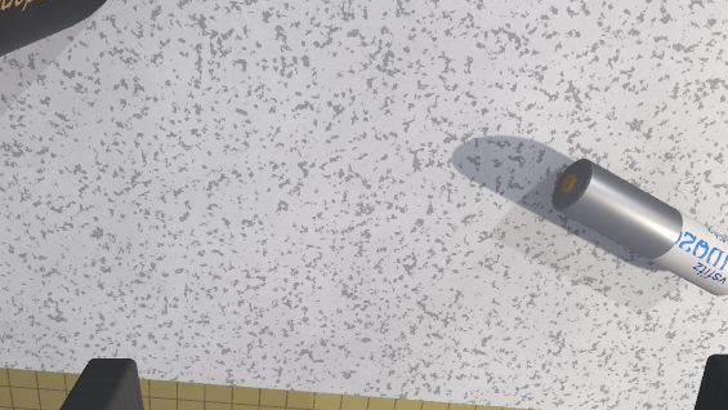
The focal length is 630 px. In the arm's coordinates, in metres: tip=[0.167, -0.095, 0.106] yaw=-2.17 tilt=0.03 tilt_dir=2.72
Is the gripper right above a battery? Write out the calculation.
Battery: pixel (651, 228)
Spot straight below the gripper: (379, 139)
Offset right in the image: about 0.083 m
Offset up in the image: about -0.023 m
Image right, in the arm's axes = (cos(yaw), sin(yaw)) = (cos(-2.17), sin(-2.17)) = (-0.564, -0.826)
Image up, in the arm's axes = (-sin(yaw), cos(yaw)) = (0.826, -0.564)
Move = offset right * image right + offset up * image up = 0.083 * (-0.564, -0.826) + (-0.023) * (0.826, -0.564) = (-0.066, -0.056) m
Target = tip + move = (0.167, -0.095) + (-0.066, -0.056) = (0.101, -0.151) m
Length of the move = sqrt((-0.066)^2 + (-0.056)^2) = 0.087 m
Lined up (within 0.02 m)? 0.087 >= 0.02, so no
